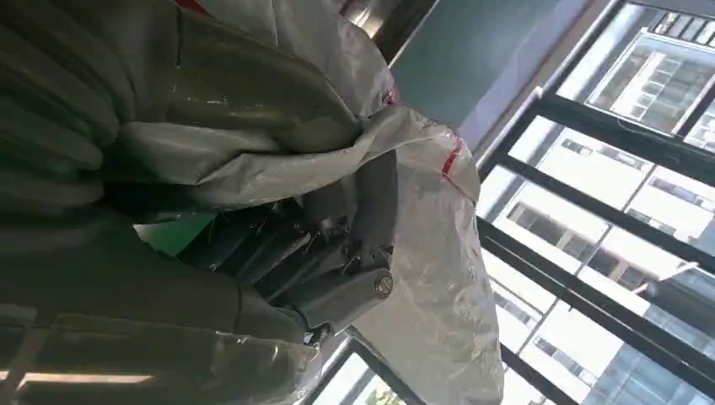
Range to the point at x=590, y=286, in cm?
230.1 cm.

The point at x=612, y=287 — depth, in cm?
225.2 cm.

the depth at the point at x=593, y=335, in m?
2.193 m.

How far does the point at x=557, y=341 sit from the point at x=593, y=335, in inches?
7.9 in.

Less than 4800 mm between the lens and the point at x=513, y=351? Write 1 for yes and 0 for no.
1

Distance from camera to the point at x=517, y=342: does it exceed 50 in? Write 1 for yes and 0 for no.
1

